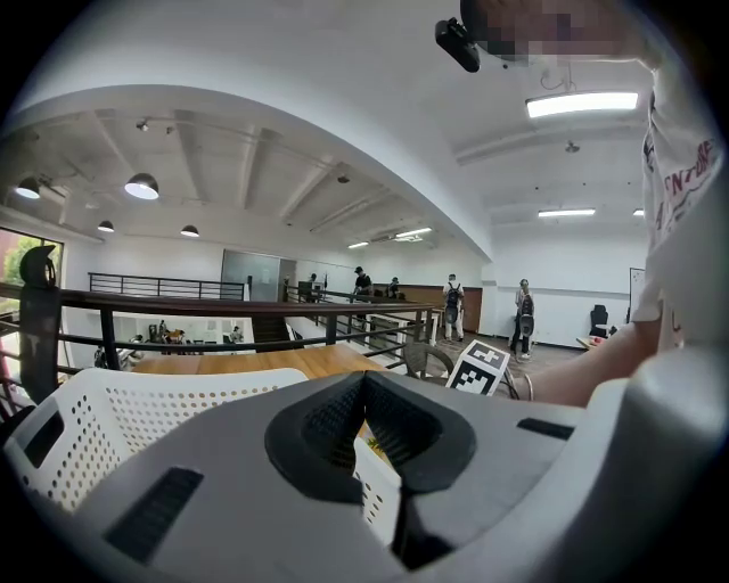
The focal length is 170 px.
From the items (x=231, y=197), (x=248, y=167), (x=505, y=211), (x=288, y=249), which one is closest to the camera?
(x=248, y=167)

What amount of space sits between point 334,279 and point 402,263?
258.5 centimetres

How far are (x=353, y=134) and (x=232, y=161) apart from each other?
12.759 ft

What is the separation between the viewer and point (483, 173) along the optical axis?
2.61 metres

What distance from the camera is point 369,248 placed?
687.3cm

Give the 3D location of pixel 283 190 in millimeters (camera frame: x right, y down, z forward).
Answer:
(-2294, -2848, 4313)

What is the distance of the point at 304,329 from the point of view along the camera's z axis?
4.71m

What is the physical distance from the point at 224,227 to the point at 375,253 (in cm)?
566.4

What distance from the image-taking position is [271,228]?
5.89 metres

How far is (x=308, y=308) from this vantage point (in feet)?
3.31

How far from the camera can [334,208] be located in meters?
5.13

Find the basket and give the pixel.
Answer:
[124,421]

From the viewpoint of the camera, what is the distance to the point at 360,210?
15.878 feet

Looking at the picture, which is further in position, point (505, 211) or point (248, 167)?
point (505, 211)

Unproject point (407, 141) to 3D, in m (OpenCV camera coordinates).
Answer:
(0.510, -1.693, 1.582)

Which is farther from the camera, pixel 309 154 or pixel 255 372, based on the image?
pixel 309 154

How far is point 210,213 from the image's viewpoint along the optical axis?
176.33 inches

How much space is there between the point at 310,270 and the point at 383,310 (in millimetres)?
5090
